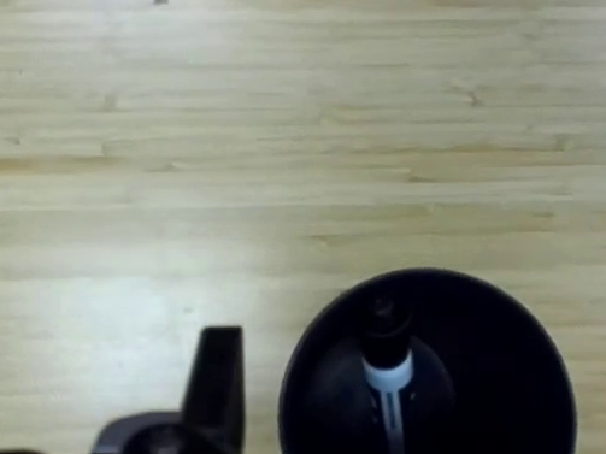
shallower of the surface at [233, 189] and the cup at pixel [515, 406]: the cup at pixel [515, 406]
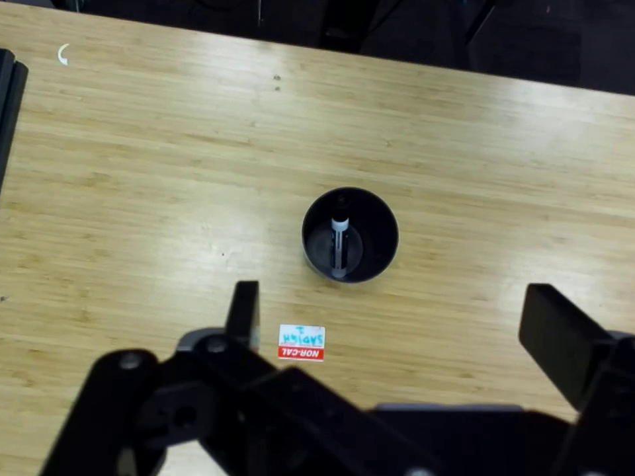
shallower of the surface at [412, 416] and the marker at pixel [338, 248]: the surface at [412, 416]
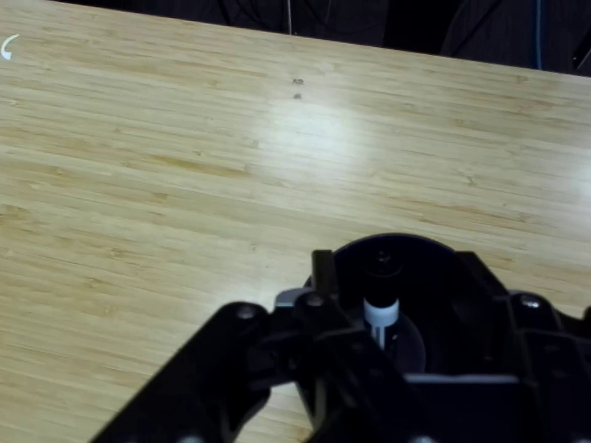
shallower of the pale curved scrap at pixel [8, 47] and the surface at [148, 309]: the surface at [148, 309]
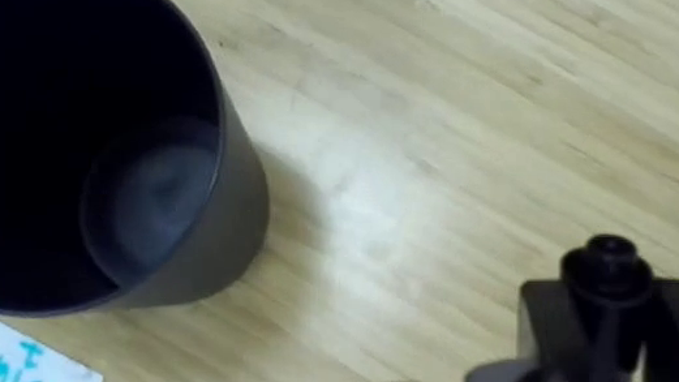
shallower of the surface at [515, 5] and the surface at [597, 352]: the surface at [597, 352]
